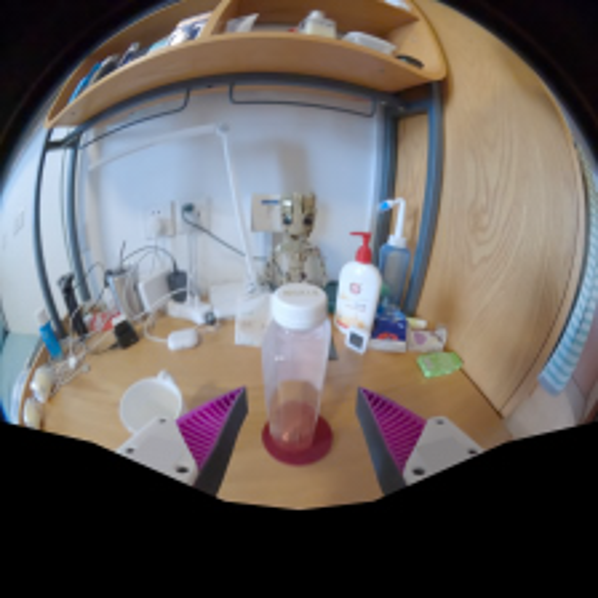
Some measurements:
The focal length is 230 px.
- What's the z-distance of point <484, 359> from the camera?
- 29.3 centimetres
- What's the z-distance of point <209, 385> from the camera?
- 31.1 centimetres
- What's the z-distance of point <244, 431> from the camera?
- 25.3 centimetres
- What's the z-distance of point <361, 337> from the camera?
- 38.6 centimetres
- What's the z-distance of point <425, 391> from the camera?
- 31.0 centimetres
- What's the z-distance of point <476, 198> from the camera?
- 27.7 centimetres
